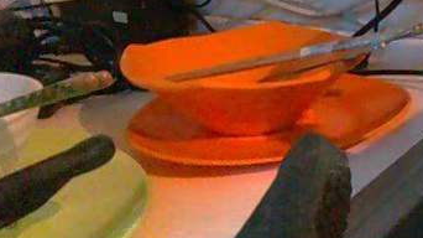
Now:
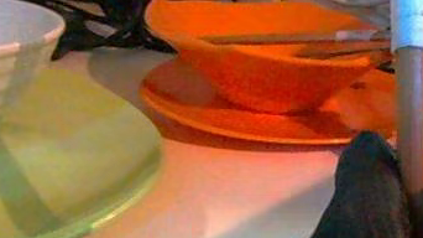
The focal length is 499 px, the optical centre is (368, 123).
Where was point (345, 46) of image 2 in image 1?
[309, 61]
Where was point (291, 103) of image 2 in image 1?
[267, 123]
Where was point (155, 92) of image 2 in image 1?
[140, 134]
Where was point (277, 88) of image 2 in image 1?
[250, 112]
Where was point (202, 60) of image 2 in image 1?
[175, 98]
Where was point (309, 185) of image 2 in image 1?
hidden
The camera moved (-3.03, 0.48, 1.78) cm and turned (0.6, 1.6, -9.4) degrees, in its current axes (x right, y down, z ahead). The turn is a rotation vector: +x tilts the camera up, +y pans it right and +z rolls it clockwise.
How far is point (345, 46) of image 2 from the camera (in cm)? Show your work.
Match in image 1: (309, 61)
Lens distortion: small
Corrected for the turn = (309, 61) rotated by (-0.6, -1.6, 9.4) degrees = (306, 56)
Shift in x = 306 - 345 = -39 px
Pixels from centre = 306 - 368 = -62 px
Depth = (focal length · move right - pixels from centre · move ahead) / shift = (499 · (-3.03) - (-62) · 1.78) / (-39) = (-1511.97 - (-110.36)) / (-39) = -1401.61 / (-39) = 35.9 cm
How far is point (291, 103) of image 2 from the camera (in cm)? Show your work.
Match in image 1: (267, 123)
Lens distortion: small
Corrected for the turn = (267, 123) rotated by (-0.6, -1.6, 9.4) degrees = (253, 110)
Shift in x = 253 - 291 = -38 px
Pixels from centre = 253 - 368 = -115 px
Depth = (focal length · move right - pixels from centre · move ahead) / shift = (499 · (-3.03) - (-115) · 1.78) / (-38) = (-1511.97 - (-204.7)) / (-38) = -1307.27 / (-38) = 34.4 cm
